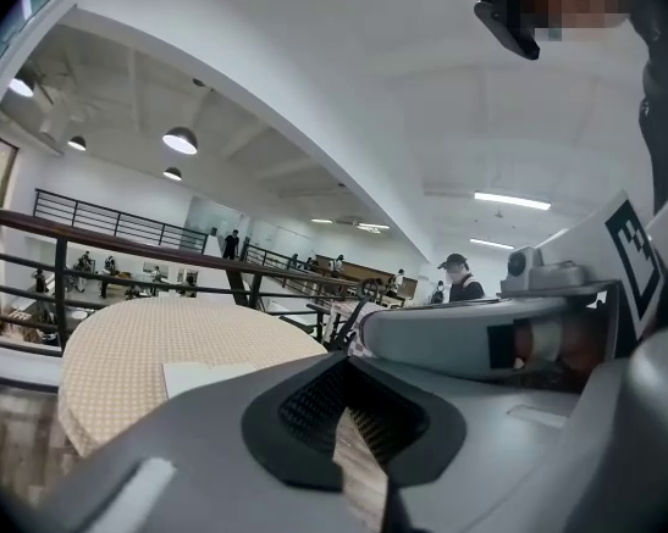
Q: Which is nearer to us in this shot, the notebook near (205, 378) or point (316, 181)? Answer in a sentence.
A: Of the two, the notebook near (205, 378) and point (316, 181), the one nearest the camera is the notebook near (205, 378).
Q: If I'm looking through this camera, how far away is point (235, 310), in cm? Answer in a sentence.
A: Relative to the camera, point (235, 310) sits at a depth of 101.6 cm.
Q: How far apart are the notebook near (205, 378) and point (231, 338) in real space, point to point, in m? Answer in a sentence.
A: Between the notebook near (205, 378) and point (231, 338), the distance is 0.283 m.
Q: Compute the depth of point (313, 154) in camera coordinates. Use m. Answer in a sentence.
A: Looking through the camera, point (313, 154) is about 1.743 m away.
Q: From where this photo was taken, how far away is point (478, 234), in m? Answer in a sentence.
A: The range from the camera to point (478, 234) is 5.277 m.
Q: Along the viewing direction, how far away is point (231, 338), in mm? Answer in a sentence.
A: The depth of point (231, 338) is 723 mm.
